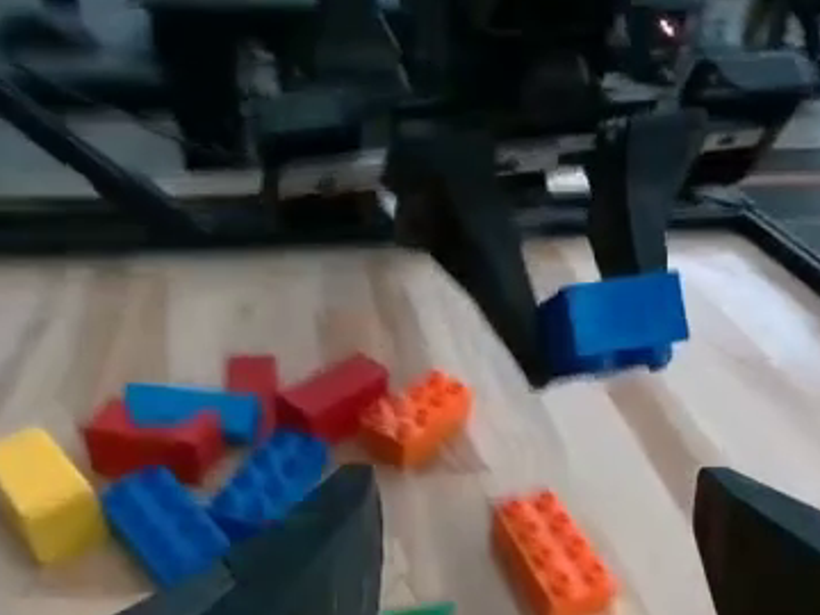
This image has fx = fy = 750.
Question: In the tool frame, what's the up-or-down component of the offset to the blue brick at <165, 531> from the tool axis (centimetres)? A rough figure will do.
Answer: That's 12 cm down, gripper frame.

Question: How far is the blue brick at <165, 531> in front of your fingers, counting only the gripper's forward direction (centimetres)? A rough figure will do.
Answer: Something like 18 cm.

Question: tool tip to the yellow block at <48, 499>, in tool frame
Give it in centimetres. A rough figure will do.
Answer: It needs 20 cm left, 11 cm down and 18 cm forward.

